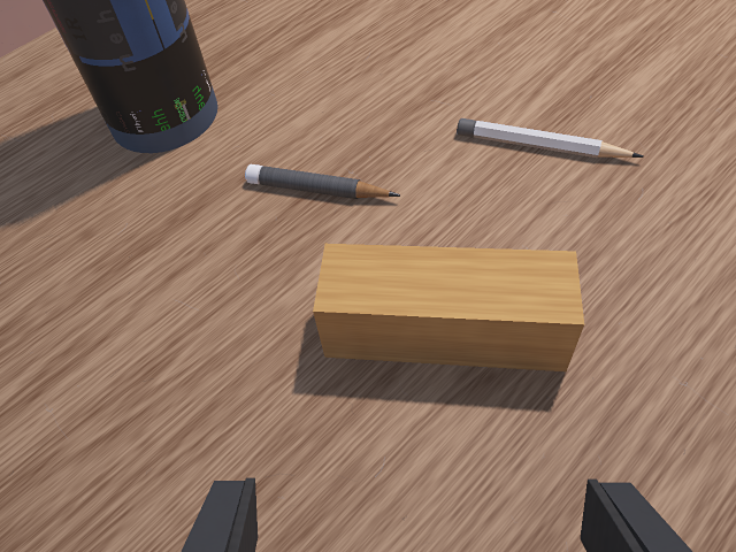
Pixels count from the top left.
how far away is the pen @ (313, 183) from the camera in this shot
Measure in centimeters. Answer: 34.0 centimeters.
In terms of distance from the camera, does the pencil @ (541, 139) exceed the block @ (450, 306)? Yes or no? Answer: Yes.
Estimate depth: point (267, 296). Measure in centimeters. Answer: 30.9 centimeters.
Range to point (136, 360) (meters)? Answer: 0.292 meters.
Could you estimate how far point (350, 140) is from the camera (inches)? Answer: 14.6 inches.
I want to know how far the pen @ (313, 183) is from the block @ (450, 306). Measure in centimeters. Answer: 12.4 centimeters.
